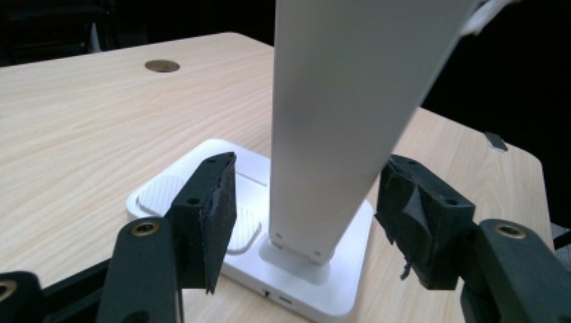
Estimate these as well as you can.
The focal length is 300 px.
### If I'm looking through this camera, how far away is the stem seen at (343, 100)?
[A] 2.0 inches [B] 3.7 inches [C] 1.1 inches [D] 6.6 inches
B

### Which is more close to camera, point (241, 123) or point (21, 264)?
[A] point (21, 264) [B] point (241, 123)
A

### Estimate the distance from the camera to point (442, 144).
[A] 16.0 inches [B] 8.4 inches
A

### I'd like to know the distance between point (442, 144) and the stem seen at (343, 100).
[A] 14.6 inches [B] 29.6 inches
A

### Which is closest to the camera between point (330, 103) and point (263, 300)?
[A] point (263, 300) [B] point (330, 103)
B

